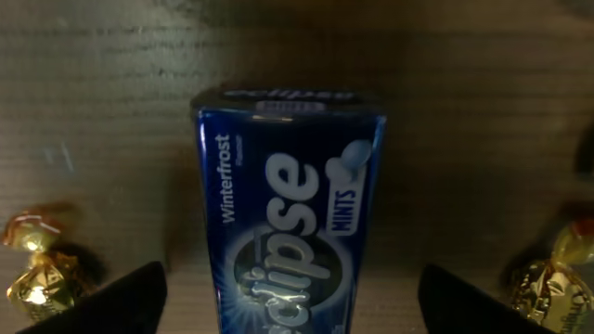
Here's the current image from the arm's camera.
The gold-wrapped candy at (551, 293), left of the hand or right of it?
Right
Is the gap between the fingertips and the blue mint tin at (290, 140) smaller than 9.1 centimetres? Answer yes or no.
Yes
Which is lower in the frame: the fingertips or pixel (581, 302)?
Pixel (581, 302)
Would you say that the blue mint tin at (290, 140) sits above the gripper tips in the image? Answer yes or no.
Yes
